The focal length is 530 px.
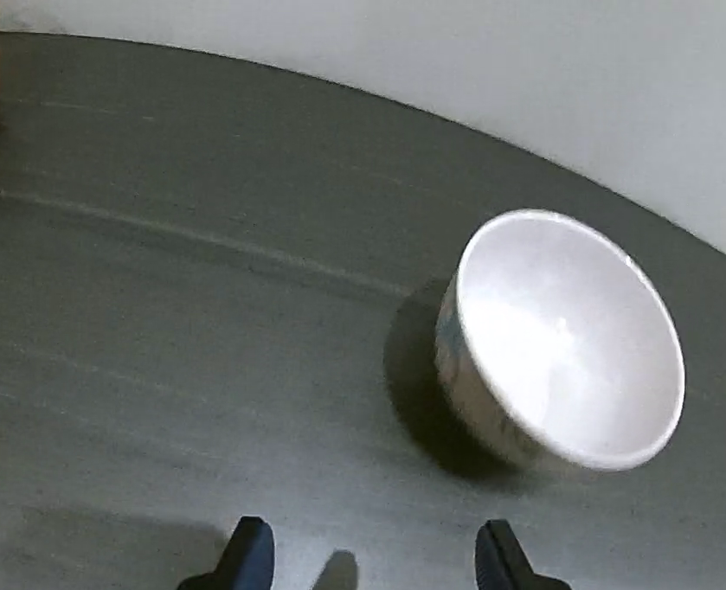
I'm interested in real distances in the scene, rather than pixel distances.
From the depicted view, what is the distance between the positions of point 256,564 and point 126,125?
21.1 cm

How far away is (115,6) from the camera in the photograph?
252mm

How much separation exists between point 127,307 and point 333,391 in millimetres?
80

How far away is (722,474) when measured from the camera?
21.0 cm

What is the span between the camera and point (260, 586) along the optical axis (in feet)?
0.30

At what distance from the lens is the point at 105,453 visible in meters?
0.15

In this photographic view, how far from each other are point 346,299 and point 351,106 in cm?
11.8

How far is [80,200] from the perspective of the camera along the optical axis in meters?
0.20

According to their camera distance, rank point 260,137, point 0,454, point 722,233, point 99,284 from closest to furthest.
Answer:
1. point 0,454
2. point 99,284
3. point 260,137
4. point 722,233

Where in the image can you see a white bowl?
(564, 344)

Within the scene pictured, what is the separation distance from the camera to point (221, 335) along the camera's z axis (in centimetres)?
18.1

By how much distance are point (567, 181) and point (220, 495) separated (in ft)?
0.80

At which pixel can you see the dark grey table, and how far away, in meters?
[121, 354], 0.168 meters

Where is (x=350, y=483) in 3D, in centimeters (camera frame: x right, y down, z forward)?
(-0.4, 6.1, 16.6)

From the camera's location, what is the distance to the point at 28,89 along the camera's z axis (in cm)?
22.7

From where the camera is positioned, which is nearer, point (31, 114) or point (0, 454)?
point (0, 454)

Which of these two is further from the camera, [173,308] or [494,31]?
[494,31]

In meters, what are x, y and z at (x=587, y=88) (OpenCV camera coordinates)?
(0.125, -0.122, 0.269)

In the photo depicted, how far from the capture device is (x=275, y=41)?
275mm
